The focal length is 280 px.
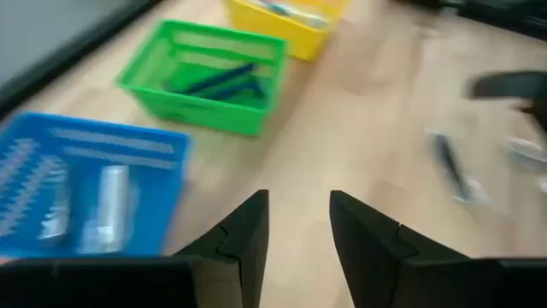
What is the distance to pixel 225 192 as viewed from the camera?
0.880 ft

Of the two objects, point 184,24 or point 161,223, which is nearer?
point 161,223

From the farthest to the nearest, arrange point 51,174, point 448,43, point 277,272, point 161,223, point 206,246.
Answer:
point 448,43 > point 51,174 > point 277,272 > point 161,223 > point 206,246

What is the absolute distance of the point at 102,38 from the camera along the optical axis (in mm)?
366

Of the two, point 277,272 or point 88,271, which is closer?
point 88,271

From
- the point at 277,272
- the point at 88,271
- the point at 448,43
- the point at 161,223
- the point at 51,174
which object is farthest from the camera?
the point at 448,43

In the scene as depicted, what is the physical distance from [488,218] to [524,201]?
0.166 feet

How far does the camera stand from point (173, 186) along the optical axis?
213 millimetres

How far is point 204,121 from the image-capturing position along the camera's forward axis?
0.294 meters

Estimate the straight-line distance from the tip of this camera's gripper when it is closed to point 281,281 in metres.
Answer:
0.147

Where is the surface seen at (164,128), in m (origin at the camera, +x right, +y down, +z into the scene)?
(-0.123, -0.031, 0.304)

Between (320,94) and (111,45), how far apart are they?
0.941 ft

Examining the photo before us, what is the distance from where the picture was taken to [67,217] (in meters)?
0.238

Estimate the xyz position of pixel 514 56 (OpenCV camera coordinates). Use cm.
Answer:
(35.9, -15.0, 41.2)

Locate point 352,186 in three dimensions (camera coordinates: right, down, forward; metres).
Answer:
(0.078, 0.031, 0.280)

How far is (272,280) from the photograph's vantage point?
0.755 feet

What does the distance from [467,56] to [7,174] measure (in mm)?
559

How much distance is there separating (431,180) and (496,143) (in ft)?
0.355

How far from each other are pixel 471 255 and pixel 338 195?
9.08 inches

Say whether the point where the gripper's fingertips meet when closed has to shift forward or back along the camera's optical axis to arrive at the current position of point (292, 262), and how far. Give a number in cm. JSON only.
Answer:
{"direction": "forward", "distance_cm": 12.9}

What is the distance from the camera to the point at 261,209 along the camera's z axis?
8.8cm

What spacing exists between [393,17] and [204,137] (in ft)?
1.212

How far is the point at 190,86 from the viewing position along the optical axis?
0.321 meters

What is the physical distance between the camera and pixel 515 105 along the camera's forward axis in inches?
14.06

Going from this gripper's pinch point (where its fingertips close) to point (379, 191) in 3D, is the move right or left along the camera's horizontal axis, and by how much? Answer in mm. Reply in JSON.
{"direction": "right", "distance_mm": 95}

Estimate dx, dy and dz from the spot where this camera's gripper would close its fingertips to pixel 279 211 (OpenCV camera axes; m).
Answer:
(-0.007, 0.033, 0.152)

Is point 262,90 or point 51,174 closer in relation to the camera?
point 51,174
